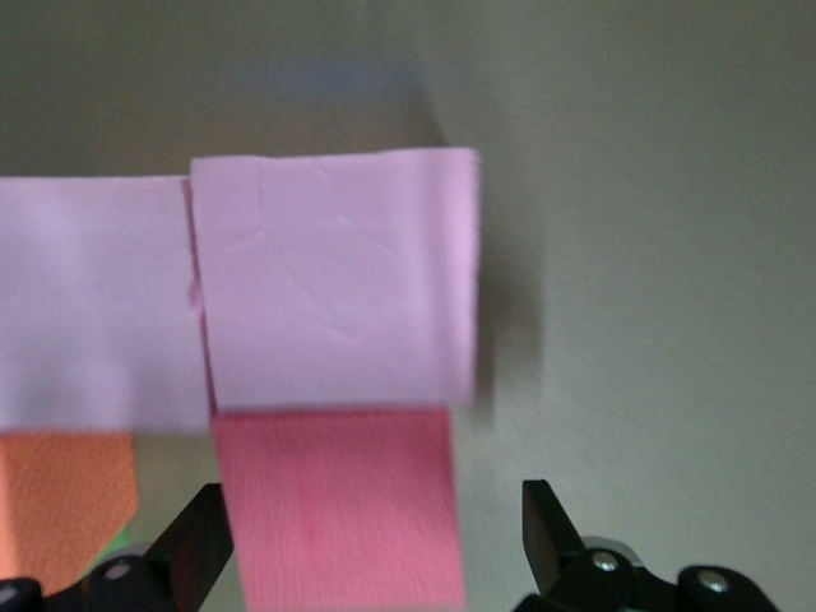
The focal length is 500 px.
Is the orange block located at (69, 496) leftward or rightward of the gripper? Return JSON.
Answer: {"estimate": "left"}
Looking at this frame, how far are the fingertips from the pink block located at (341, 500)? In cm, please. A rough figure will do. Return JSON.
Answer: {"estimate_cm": 4}
